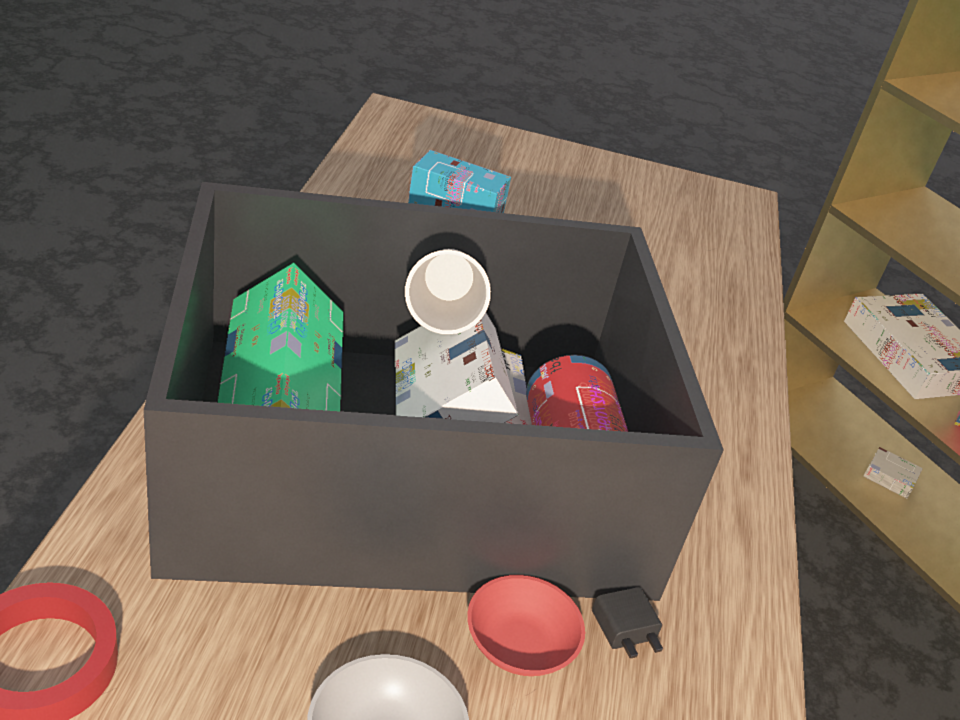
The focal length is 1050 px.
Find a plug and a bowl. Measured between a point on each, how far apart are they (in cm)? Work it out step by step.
Plug: at (628, 620), depth ≈ 80.3 cm
Bowl: at (525, 625), depth ≈ 80.5 cm
Offset in the image plane ≈ 7.9 cm
Depth offset = 80.5 − 80.3 = 0.2 cm
Straight-line distance = √(offset in the image plane² + depth offset²) = √(7.9² + 0.2²) = 7.9 cm
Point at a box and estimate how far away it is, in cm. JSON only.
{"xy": [453, 375], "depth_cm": 79.8}
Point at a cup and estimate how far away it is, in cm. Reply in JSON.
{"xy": [447, 292], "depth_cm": 93.9}
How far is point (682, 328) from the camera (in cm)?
116.6
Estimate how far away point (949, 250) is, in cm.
179.8
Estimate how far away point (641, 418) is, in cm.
89.7
